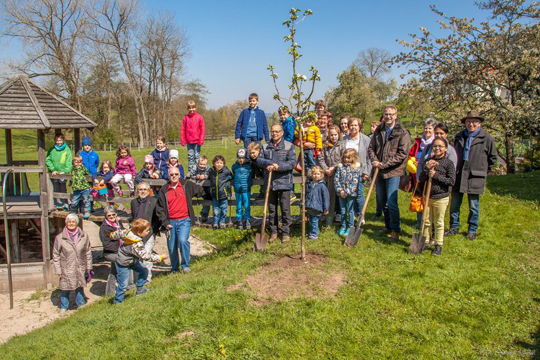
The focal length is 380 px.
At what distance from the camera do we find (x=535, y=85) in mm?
13008

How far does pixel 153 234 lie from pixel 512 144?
1294 centimetres

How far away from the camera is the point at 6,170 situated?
8.93 metres

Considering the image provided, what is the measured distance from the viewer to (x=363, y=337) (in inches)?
167

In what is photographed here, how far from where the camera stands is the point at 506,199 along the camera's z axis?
31.2ft

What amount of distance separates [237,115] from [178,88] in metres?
16.9

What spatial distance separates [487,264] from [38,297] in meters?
9.32

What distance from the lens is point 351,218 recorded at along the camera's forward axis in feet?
24.0

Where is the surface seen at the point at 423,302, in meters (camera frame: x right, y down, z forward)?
(1.92, 1.54, 4.80)

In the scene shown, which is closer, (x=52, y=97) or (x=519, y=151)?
(x=52, y=97)

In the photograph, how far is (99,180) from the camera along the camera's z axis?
8.95m

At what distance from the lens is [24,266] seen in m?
9.39

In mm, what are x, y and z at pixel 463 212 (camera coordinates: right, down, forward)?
(4419, 753, 8750)

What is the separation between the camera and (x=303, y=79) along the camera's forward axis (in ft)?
17.9

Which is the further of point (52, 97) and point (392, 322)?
point (52, 97)

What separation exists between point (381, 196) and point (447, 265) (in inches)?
73.1

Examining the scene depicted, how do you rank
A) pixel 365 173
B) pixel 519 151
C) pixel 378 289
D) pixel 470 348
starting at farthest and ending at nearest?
pixel 519 151 → pixel 365 173 → pixel 378 289 → pixel 470 348

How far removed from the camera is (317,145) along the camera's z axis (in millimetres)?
7559

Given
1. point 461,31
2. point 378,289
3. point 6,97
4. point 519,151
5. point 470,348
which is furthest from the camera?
point 519,151

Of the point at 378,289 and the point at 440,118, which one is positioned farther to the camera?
the point at 440,118

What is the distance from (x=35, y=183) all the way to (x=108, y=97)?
2319 cm

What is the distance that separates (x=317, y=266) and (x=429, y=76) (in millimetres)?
11667

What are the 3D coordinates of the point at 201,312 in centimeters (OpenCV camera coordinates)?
(-88, 171, 494)
